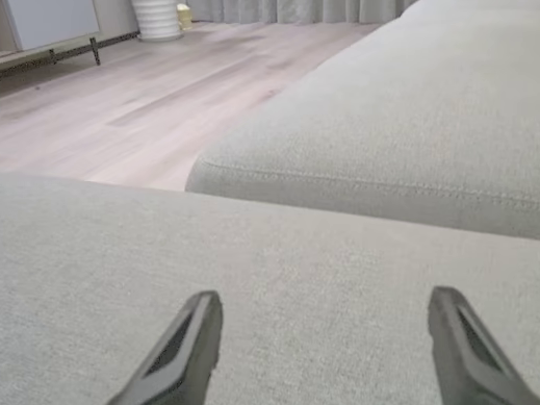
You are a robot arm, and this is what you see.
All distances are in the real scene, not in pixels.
Operator: Quick check: how far is the point at (447, 23) from the point at (304, 46)?
Robot: 205 cm
Operator: How much farther than the point at (324, 214) is the point at (94, 35) from the camera?
Robot: 249 cm
Operator: What is the distance between the camera and the point at (47, 144)?
Robot: 183 cm
Operator: Let me know the depth of the point at (304, 46).
Robot: 309 cm
